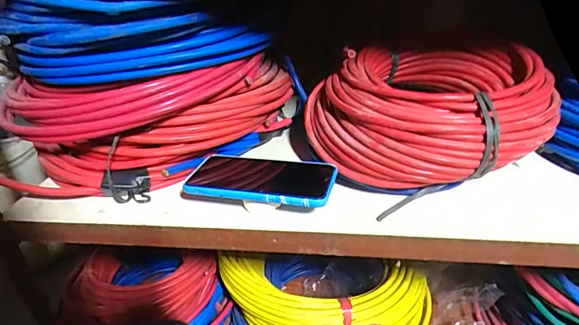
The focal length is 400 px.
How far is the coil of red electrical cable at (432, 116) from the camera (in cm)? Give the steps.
Edges: (304, 119), (560, 114)
Real size ~ 29.4 cm
Size in the image = sqrt((560 - 304)**2 + (119 - 114)**2) = 256 px
Depth = focal length * real size / size in the image = 400 * 29.4 / 256 = 45.9 cm
